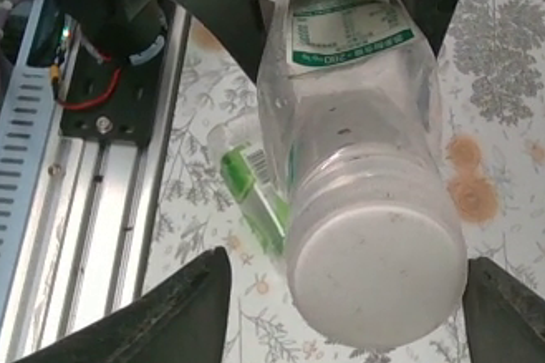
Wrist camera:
The white bottle cap sits 137 millimetres from the camera.
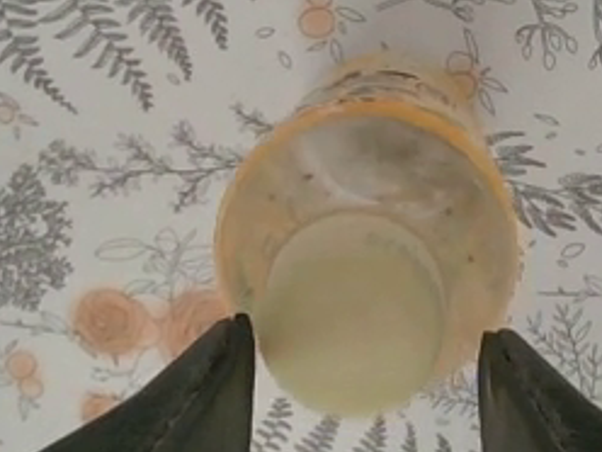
The bottle sits 154 millimetres from the camera.
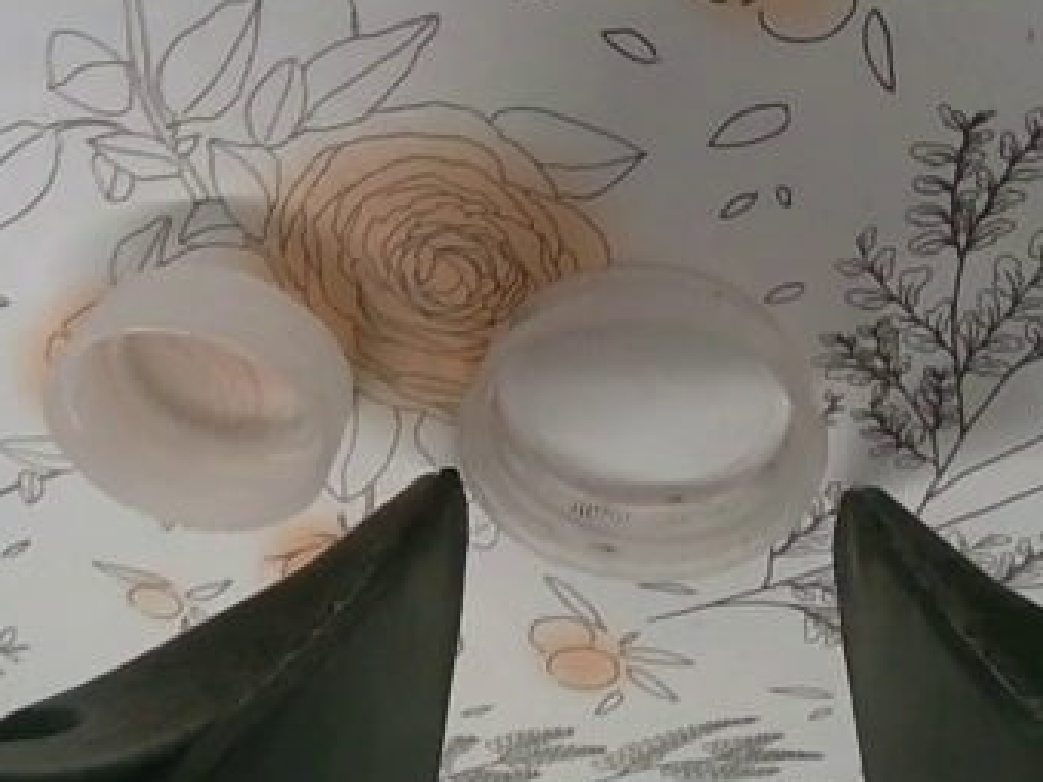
The white bottle cap @ (x=197, y=394) sits 151 millimetres from the camera.
